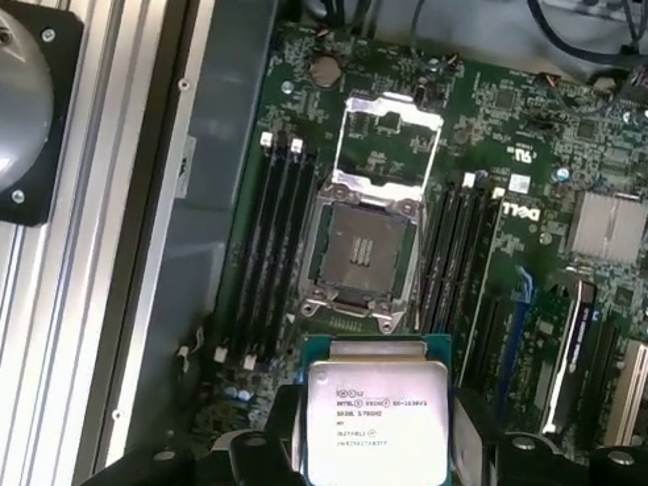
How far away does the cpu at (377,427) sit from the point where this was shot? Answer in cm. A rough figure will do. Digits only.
15
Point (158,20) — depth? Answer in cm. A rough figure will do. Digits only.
38
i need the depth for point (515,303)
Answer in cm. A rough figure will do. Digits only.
35
